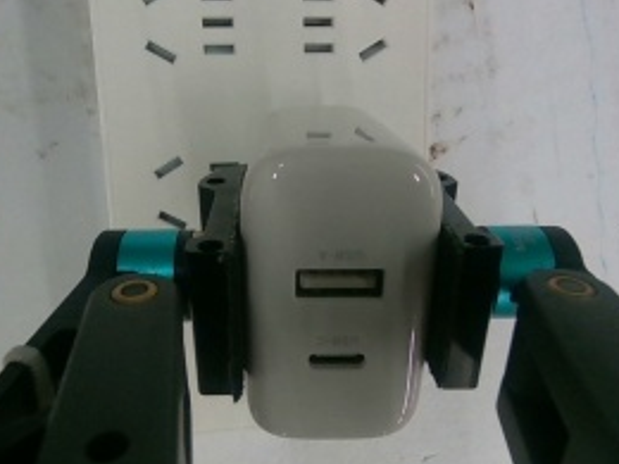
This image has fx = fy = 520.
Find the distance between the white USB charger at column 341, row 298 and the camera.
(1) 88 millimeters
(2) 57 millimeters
(1) 88 millimeters
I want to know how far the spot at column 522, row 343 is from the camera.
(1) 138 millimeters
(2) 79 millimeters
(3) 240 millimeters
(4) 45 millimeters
(2) 79 millimeters
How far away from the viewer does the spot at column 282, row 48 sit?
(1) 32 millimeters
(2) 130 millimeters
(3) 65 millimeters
(2) 130 millimeters
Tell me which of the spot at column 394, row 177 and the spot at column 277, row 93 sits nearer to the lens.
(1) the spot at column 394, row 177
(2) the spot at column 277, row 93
(1) the spot at column 394, row 177
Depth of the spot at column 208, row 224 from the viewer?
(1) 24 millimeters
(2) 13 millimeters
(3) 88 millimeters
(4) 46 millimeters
(3) 88 millimeters
